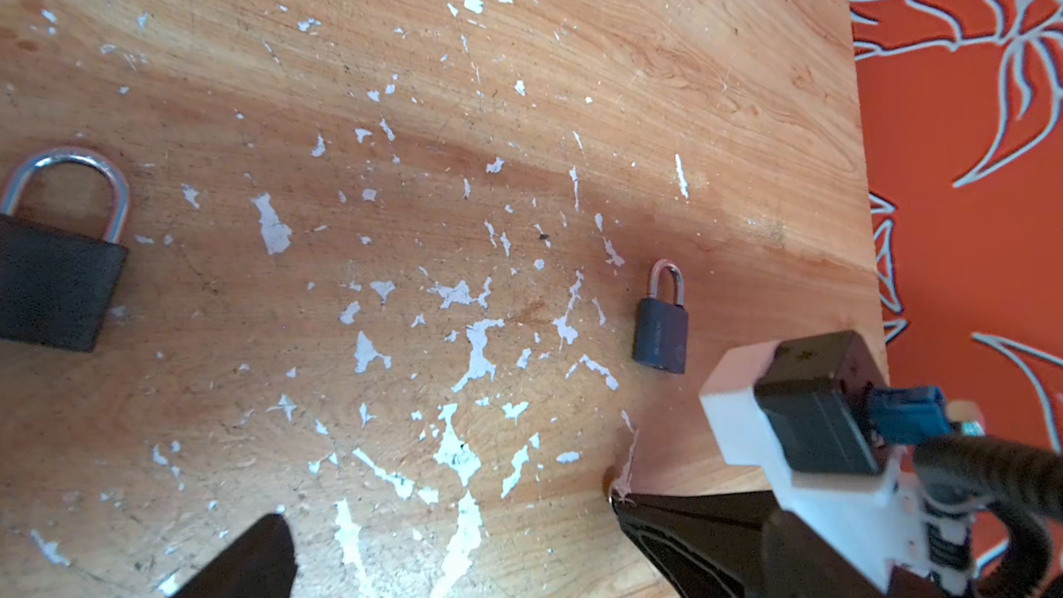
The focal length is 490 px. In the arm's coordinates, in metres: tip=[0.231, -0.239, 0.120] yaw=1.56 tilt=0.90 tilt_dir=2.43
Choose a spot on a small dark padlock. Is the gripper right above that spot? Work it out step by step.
Small dark padlock: pixel (29, 278)
Where the gripper would land: (333, 455)
Gap right in the image ≈ -0.083 m
Gap up in the image ≈ 0.052 m
Image right, in the arm's axes = (cos(yaw), sin(yaw)) = (cos(1.56), sin(1.56)) = (0.011, 1.000)
Image up, in the arm's axes = (-sin(yaw), cos(yaw)) = (-1.000, 0.011)
Move = gap right * image right + gap up * image up = -0.083 * (0.011, 1.000) + 0.052 * (-1.000, 0.011) = (-0.053, -0.082) m
New position = tip + move = (0.231, -0.239) + (-0.053, -0.082) = (0.178, -0.321) m
Length of the move = sqrt((-0.053)^2 + (-0.082)^2) = 0.098 m
Lined up (within 0.02 m)? 0.098 >= 0.02, so no
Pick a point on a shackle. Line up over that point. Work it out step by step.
Shackle: pixel (48, 157)
Where the gripper would land: (333, 455)
Gap right in the image ≈ -0.083 m
Gap up in the image ≈ 0.083 m
Image right, in the arm's axes = (cos(yaw), sin(yaw)) = (cos(1.56), sin(1.56)) = (0.011, 1.000)
Image up, in the arm's axes = (-sin(yaw), cos(yaw)) = (-1.000, 0.011)
Move = gap right * image right + gap up * image up = -0.083 * (0.011, 1.000) + 0.083 * (-1.000, 0.011) = (-0.084, -0.082) m
New position = tip + move = (0.231, -0.239) + (-0.084, -0.082) = (0.147, -0.321) m
Length of the move = sqrt((-0.084)^2 + (-0.082)^2) = 0.117 m
Lined up before the move (within 0.02 m)? 0.117 >= 0.02, so no
